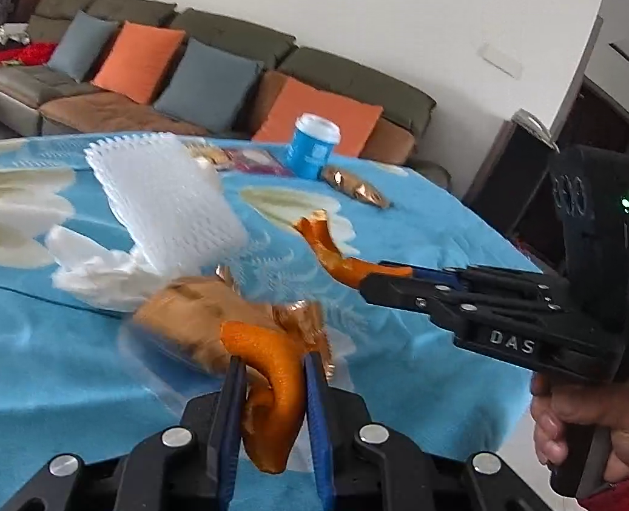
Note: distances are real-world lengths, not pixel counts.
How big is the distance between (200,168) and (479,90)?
1751 mm

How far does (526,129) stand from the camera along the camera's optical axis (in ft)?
4.37

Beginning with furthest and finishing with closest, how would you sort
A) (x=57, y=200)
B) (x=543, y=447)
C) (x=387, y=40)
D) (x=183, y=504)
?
(x=387, y=40), (x=57, y=200), (x=543, y=447), (x=183, y=504)

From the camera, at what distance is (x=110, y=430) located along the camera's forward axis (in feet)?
0.45

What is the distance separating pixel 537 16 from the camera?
4.281 feet

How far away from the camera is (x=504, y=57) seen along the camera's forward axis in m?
1.47

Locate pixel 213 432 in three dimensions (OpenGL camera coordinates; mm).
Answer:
(-22, -41, -76)

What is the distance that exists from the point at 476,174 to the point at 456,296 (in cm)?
178.0

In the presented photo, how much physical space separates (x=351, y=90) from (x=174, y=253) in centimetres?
155.1

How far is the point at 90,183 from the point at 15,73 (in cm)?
204.4

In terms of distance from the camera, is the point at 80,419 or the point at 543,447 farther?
the point at 543,447

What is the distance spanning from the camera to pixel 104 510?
0.06 m

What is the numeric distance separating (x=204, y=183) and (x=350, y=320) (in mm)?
148

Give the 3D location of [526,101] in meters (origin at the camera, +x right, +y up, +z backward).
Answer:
(1.059, 0.755, -1.507)

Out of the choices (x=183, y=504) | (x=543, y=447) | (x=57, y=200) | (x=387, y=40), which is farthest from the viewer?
(x=387, y=40)

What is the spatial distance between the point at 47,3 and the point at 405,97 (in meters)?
2.74

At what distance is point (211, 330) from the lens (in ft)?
0.54

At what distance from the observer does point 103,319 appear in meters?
0.18

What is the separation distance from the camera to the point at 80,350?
16.2cm

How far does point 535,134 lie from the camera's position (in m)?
1.32

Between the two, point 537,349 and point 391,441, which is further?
point 537,349

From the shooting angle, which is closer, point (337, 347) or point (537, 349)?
point (537, 349)

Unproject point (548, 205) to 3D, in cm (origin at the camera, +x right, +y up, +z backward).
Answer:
(123.1, 26.6, -165.9)
